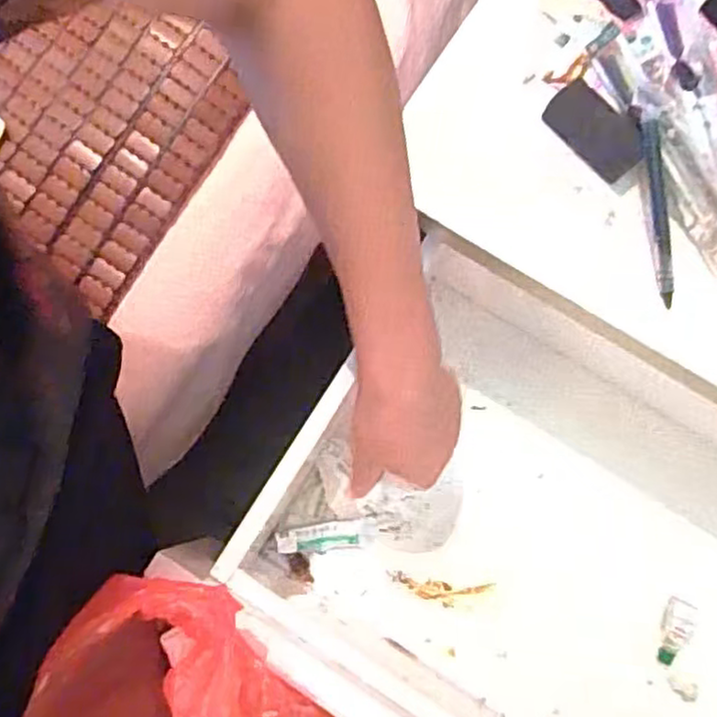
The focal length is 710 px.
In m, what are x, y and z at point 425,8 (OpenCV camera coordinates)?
(0.060, -0.311, 0.619)

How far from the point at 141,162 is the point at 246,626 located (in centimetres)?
34.3

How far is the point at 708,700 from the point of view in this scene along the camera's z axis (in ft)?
1.863

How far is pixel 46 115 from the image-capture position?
531 mm

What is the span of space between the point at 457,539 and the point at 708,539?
0.209 meters

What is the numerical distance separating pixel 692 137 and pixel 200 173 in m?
0.340

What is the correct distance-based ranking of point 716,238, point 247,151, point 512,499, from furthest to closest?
1. point 512,499
2. point 247,151
3. point 716,238

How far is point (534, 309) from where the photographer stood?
623 millimetres

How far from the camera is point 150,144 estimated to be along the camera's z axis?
533 mm

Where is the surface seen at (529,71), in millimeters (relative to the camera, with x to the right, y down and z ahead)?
(114, -192, 469)

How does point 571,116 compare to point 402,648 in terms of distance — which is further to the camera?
point 402,648

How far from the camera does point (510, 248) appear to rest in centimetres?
44.5

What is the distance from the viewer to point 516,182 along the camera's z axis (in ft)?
1.491

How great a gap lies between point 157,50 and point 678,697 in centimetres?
64.3

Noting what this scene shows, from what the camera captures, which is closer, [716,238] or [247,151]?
[716,238]

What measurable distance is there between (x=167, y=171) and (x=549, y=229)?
288 mm

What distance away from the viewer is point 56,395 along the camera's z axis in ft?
1.176

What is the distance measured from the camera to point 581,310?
17.68 inches

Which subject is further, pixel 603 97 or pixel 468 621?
pixel 468 621

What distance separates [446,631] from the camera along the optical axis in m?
0.571

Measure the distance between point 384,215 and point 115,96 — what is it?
0.937 ft

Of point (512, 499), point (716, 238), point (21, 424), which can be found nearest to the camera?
point (21, 424)

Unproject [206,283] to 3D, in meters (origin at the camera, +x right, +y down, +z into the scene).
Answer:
(-0.123, -0.061, 0.566)
